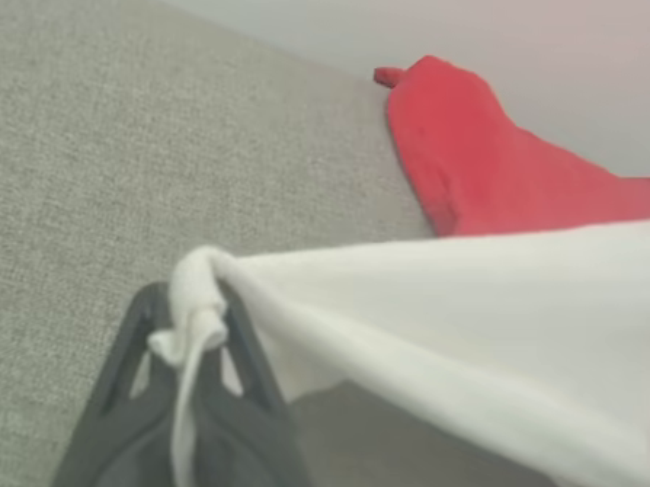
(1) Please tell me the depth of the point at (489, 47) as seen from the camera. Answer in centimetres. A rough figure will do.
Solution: Estimated at 51cm.
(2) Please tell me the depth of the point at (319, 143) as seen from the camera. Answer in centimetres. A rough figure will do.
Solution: Estimated at 27cm.
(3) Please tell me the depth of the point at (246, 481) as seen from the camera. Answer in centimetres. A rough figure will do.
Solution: Estimated at 7cm.
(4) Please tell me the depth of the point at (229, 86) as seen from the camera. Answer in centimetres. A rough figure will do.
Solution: Estimated at 27cm.
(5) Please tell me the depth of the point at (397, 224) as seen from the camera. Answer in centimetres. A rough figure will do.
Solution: Estimated at 25cm.
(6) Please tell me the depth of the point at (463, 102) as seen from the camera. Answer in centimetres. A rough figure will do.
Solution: Estimated at 34cm.
